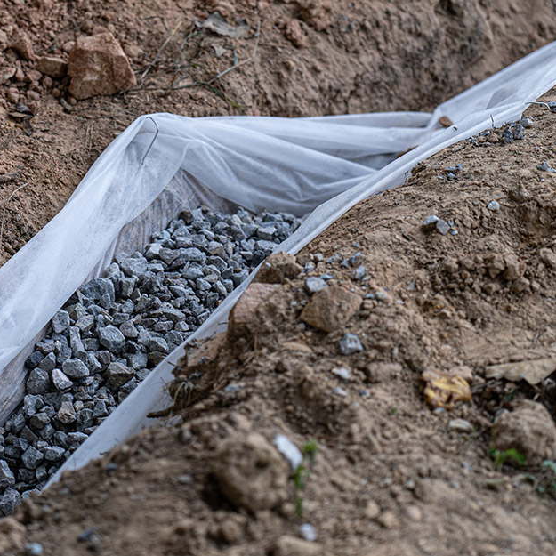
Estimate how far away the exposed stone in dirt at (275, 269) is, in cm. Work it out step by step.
Edges: (253, 281), (300, 265)
Physical span ≈ 16.9 cm
Span in the image = sqrt((300 - 253)^2 + (281 - 265)^2) = 50 px
Focal length ≈ 720 px
Depth = focal length * physical span / span in the image = 720 * 16.9 / 50 = 243.4 cm
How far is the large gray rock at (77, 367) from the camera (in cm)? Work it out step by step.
Edges: (62, 369), (89, 369)
Physical span ≈ 10.4 cm
Span in the image = 89 - 62 = 27 px
Depth = focal length * physical span / span in the image = 720 * 10.4 / 27 = 277.3 cm
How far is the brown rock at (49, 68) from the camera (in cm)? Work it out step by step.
Edges: (35, 66), (67, 68)
Physical span ≈ 16.2 cm
Span in the image = sqrt((67 - 35)^2 + (68 - 66)^2) = 32 px
Depth = focal length * physical span / span in the image = 720 * 16.2 / 32 = 364.5 cm
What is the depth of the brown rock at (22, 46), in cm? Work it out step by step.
Edges: (11, 36), (35, 58)
Physical span ≈ 16.2 cm
Span in the image = sqrt((35 - 11)^2 + (58 - 36)^2) = 33 px
Depth = focal length * physical span / span in the image = 720 * 16.2 / 33 = 353.5 cm
